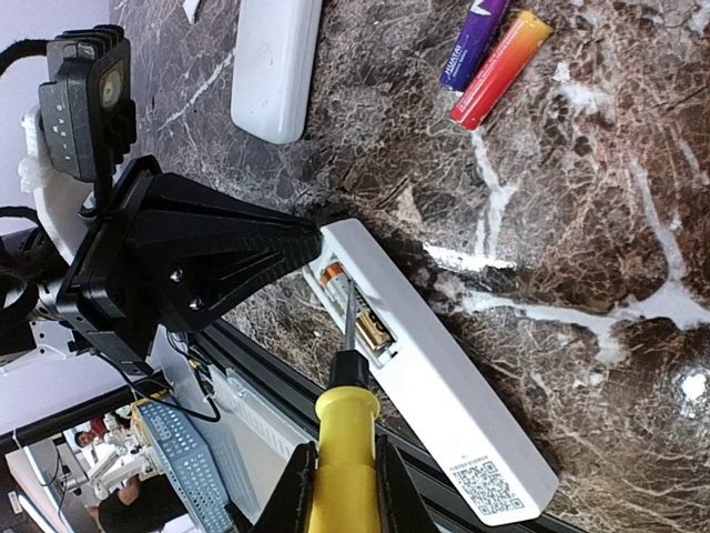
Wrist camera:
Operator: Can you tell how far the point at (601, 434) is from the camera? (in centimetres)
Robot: 10.7cm.
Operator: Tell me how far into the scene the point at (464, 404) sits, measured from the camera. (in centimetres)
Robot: 12.7cm.
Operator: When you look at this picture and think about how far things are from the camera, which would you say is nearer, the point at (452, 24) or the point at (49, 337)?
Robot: The point at (452, 24).
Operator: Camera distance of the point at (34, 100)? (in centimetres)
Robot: 43.7cm.
